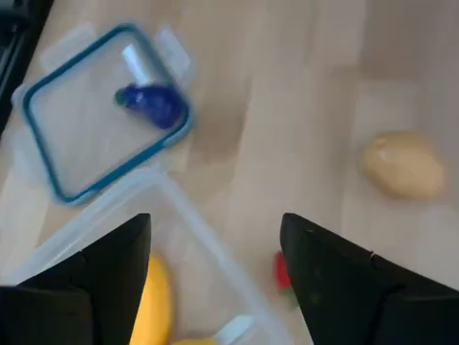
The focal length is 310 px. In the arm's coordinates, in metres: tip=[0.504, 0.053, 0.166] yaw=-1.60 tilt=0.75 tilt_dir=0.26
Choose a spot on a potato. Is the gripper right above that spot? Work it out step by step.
Potato: at (403, 166)
Where the gripper would land: (254, 266)
Error right in the image ≈ 0.110 m
Error up in the image ≈ 0.061 m
Image right, in the arm's axes = (cos(yaw), sin(yaw)) = (cos(-1.60), sin(-1.60)) = (-0.029, -1.000)
Image up, in the arm's axes = (-sin(yaw), cos(yaw)) = (1.000, -0.029)
Move = error right * image right + error up * image up = 0.110 * (-0.029, -1.000) + 0.061 * (1.000, -0.029) = (0.058, -0.112) m
New position = tip + move = (0.504, 0.053) + (0.058, -0.112) = (0.562, -0.059) m
Distance to move = sqrt(0.058^2 + (-0.112)^2) = 0.126 m
Lined up (within 0.02 m)? 0.126 >= 0.02, so no
